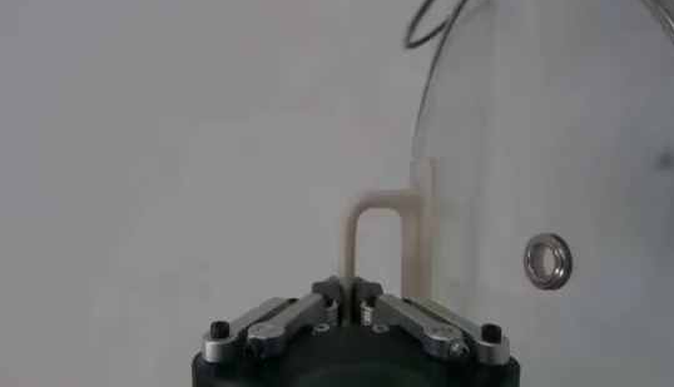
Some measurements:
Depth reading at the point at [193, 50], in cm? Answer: ~49.9 centimetres.
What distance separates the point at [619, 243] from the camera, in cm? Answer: ~29.4 centimetres.
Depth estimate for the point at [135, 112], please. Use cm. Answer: ~50.6 centimetres.
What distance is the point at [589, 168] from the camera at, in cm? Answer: ~32.9 centimetres.
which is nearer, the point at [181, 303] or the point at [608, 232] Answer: The point at [608, 232].
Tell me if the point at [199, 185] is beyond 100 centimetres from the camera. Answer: No.
